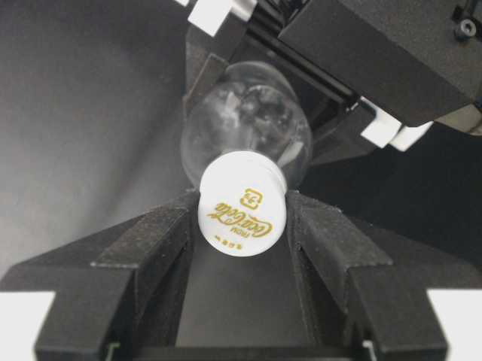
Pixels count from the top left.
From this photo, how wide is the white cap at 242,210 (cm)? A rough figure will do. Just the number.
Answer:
3
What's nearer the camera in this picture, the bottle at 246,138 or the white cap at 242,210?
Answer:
white cap
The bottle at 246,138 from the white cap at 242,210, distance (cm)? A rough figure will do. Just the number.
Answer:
6
